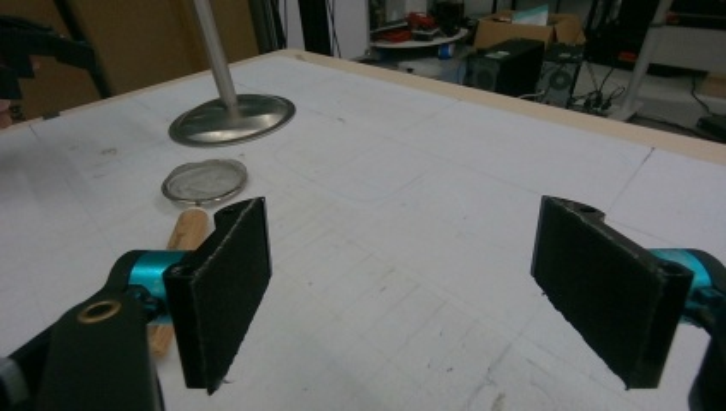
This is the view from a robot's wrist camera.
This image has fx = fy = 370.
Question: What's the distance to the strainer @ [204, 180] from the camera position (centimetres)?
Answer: 33.6 centimetres

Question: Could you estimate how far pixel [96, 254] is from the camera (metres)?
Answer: 0.265 metres

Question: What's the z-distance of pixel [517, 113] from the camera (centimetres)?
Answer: 40.1 centimetres

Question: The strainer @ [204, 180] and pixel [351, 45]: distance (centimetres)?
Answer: 252.6 centimetres

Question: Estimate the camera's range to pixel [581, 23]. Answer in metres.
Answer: 2.658 metres

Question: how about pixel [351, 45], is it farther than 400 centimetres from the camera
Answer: no

